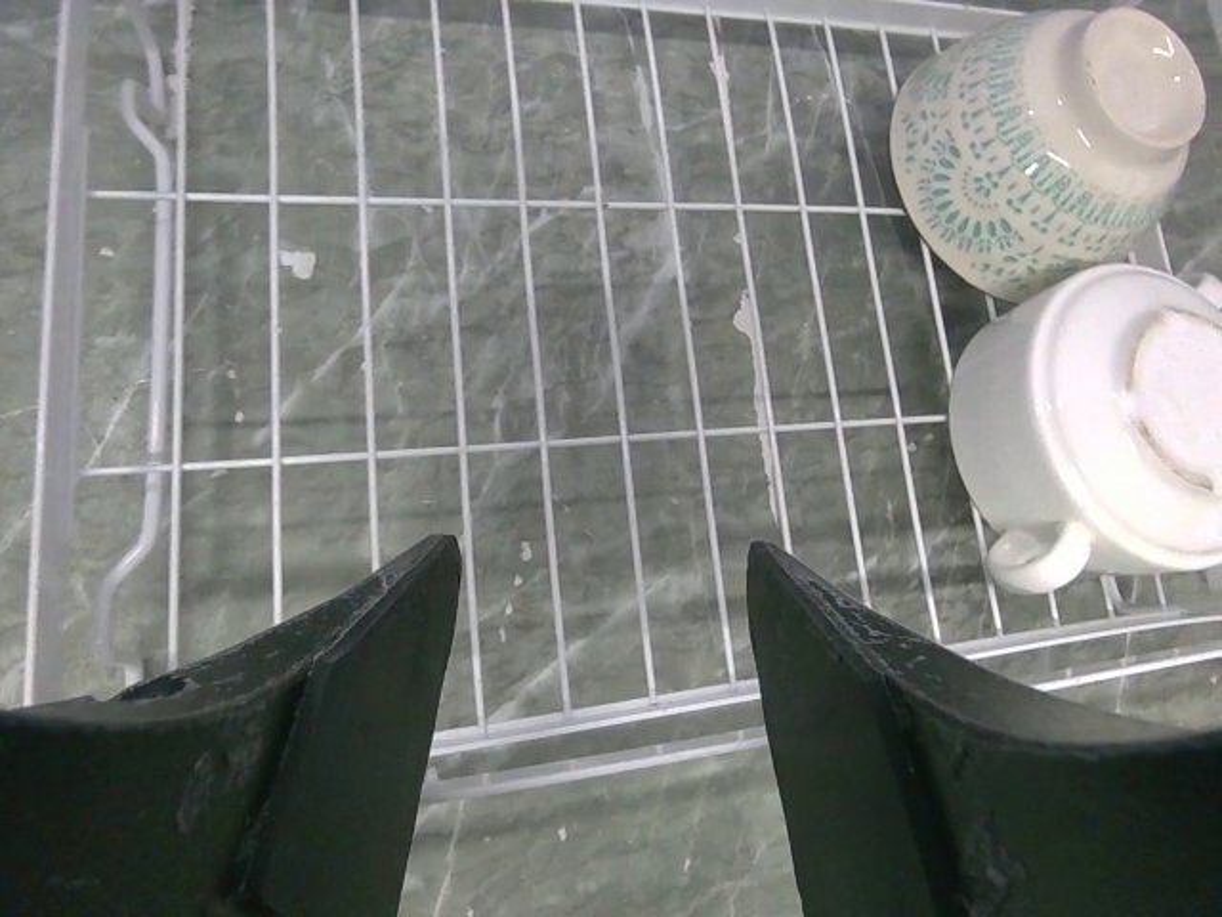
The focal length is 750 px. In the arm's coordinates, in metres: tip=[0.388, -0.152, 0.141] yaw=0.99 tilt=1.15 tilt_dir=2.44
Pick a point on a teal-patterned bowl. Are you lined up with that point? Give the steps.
Teal-patterned bowl: pixel (1041, 134)
Spot straight below the gripper: (527, 604)
Gap right in the picture ≈ 0.157 m
Gap up in the picture ≈ 0.152 m
Picture right, in the arm's axes = (cos(yaw), sin(yaw)) = (cos(0.99), sin(0.99)) = (0.549, 0.836)
Picture up, in the arm's axes = (-sin(yaw), cos(yaw)) = (-0.836, 0.549)
Move = gap right × picture right + gap up × picture up = 0.157 × (0.549, 0.836) + 0.152 × (-0.836, 0.549) = (-0.041, 0.215) m
Target = tip + move = (0.388, -0.152) + (-0.041, 0.215) = (0.347, 0.063) m
Distance to move = √((-0.041)² + 0.215²) = 0.219 m
Lined up (within 0.02 m)? 0.219 ≥ 0.02, so no
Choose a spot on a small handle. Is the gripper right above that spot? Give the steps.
Small handle: pixel (1028, 564)
Spot straight below the gripper: (527, 604)
Gap right in the picture ≈ 0.152 m
Gap up in the picture ≈ 0.010 m
Picture right, in the arm's axes = (cos(yaw), sin(yaw)) = (cos(0.99), sin(0.99)) = (0.549, 0.836)
Picture up, in the arm's axes = (-sin(yaw), cos(yaw)) = (-0.836, 0.549)
Move = gap right × picture right + gap up × picture up = 0.152 × (0.549, 0.836) + 0.010 × (-0.836, 0.549) = (0.075, 0.133) m
Target = tip + move = (0.388, -0.152) + (0.075, 0.133) = (0.463, -0.019) m
Distance to move = √(0.075² + 0.133²) = 0.153 m
Lined up (within 0.02 m)? 0.153 ≥ 0.02, so no
